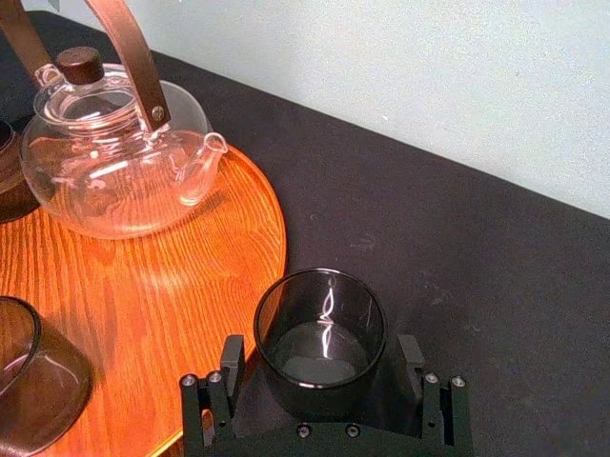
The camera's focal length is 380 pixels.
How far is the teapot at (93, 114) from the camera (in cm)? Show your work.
Actual span ≈ 12.0 cm
Edge pixels: (29, 124), (196, 100)
Span in pixels = sqrt((196 - 29)^2 + (124 - 100)^2) = 169 px
Depth = focal length * actual span / span in pixels = 380 * 12.0 / 169 = 27.0 cm
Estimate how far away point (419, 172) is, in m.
0.343
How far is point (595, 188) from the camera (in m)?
0.298
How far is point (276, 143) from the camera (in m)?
0.381
